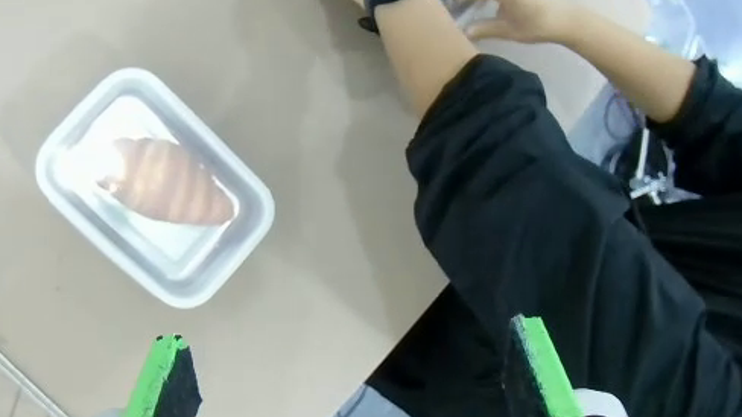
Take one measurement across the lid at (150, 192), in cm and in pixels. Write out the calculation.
Physical size ~ 13.6 cm
Edge pixels: (99, 247), (210, 130)
Size in the image = sqrt((210 - 99)**2 + (247 - 130)**2) = 161 px
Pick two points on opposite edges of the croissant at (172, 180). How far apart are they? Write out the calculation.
Physical size ~ 6.5 cm
Edge pixels: (158, 220), (184, 150)
Size in the image = sqrt((184 - 158)**2 + (220 - 150)**2) = 75 px
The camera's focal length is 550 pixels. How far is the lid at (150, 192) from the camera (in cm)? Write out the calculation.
Depth = focal length * physical size / size in the image = 550 * 13.6 / 161 = 46.5 cm
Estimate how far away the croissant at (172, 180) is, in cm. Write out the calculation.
Depth = focal length * physical size / size in the image = 550 * 6.5 / 75 = 47.7 cm
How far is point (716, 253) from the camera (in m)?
0.458
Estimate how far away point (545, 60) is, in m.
0.687
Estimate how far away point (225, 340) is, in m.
0.527
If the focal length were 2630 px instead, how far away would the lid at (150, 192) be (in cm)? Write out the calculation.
Depth = focal length * physical size / size in the image = 2630 * 13.6 / 161 = 222.2 cm
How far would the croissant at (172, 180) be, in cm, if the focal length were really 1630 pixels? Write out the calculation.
Depth = focal length * physical size / size in the image = 1630 * 6.5 / 75 = 141.3 cm
